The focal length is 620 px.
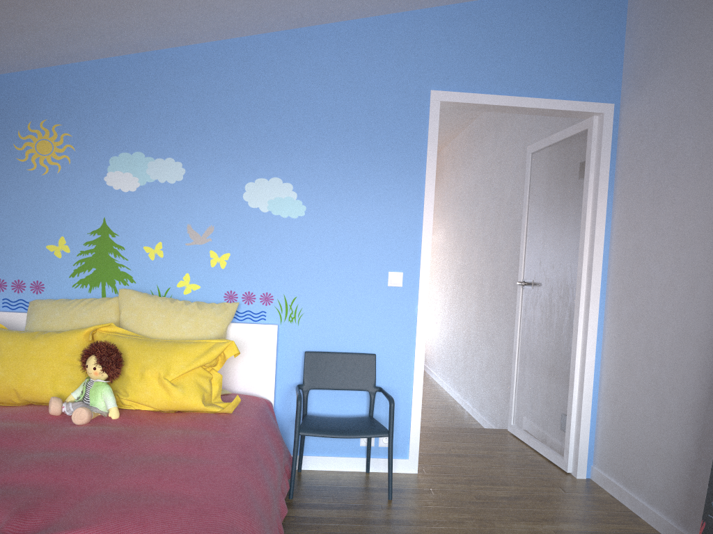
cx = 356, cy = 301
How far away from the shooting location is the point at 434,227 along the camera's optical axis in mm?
8790

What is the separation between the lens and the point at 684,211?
109 inches

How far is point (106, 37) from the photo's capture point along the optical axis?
9.85 ft

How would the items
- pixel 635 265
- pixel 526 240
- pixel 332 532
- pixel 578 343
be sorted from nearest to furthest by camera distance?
pixel 332 532 → pixel 635 265 → pixel 578 343 → pixel 526 240

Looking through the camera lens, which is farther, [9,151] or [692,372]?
[9,151]

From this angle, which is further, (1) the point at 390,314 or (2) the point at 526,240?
(2) the point at 526,240

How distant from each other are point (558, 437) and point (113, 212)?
2.89m

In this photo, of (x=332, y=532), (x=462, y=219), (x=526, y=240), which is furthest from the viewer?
(x=462, y=219)

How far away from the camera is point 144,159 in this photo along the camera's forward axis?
10.8 ft

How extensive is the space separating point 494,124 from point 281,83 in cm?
322

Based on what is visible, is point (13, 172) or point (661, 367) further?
point (13, 172)

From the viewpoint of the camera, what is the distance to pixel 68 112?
3.25 metres

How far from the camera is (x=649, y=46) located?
3.16 m

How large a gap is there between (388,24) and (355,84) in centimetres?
37

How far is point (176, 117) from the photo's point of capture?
329 cm

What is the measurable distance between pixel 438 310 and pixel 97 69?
18.6 ft

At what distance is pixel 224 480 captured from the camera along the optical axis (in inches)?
78.4

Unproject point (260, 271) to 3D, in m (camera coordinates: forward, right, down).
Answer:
(3.36, -0.53, -0.16)

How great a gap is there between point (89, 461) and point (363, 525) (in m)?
1.26

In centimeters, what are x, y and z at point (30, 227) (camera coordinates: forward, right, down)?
(327, -173, -39)

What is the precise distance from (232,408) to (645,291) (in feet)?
6.85

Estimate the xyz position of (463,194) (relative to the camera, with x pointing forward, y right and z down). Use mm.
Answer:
(7099, 1231, -1228)

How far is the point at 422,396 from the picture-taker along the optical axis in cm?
702
